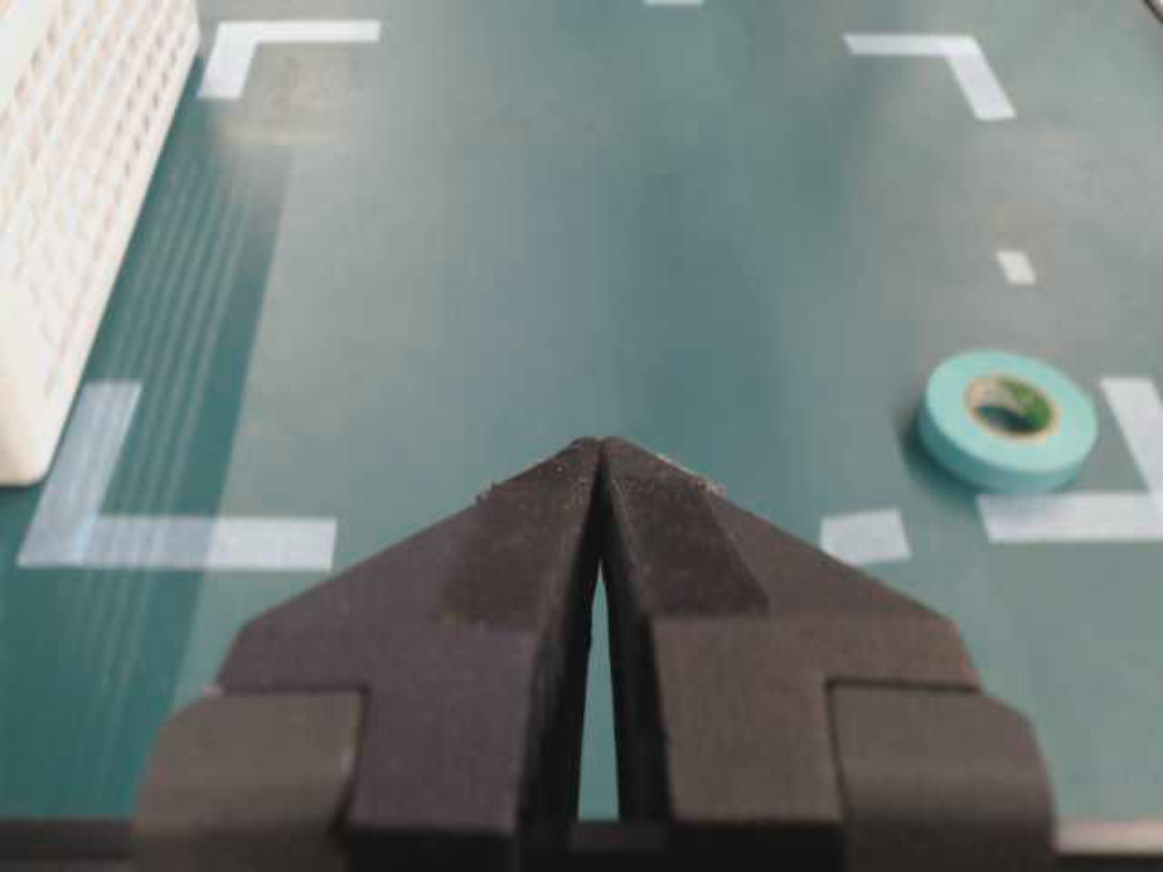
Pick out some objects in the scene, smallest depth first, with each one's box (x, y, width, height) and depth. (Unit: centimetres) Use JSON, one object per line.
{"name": "white plastic basket", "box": [0, 0, 198, 485], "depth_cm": 35.9}
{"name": "teal tape roll", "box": [919, 351, 179, 143], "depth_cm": 36.9}

